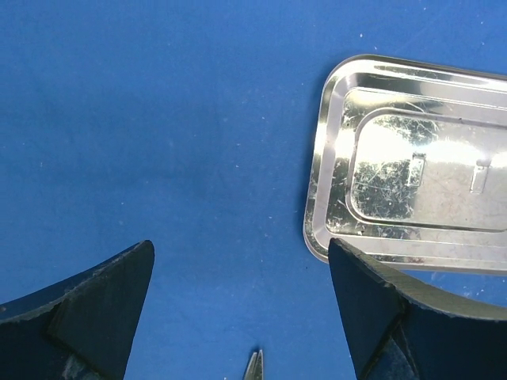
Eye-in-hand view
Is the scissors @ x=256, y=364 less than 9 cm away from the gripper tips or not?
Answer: No.
